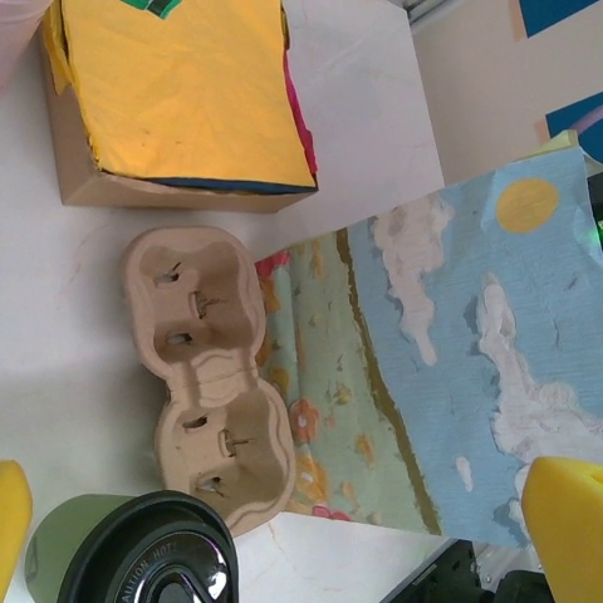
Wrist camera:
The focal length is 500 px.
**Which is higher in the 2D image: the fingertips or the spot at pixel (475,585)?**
The fingertips.

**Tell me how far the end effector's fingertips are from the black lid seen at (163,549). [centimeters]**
15.1 centimeters.

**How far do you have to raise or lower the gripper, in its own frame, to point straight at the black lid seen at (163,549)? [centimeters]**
Down 12.1 centimeters.

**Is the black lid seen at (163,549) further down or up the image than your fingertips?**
Down.

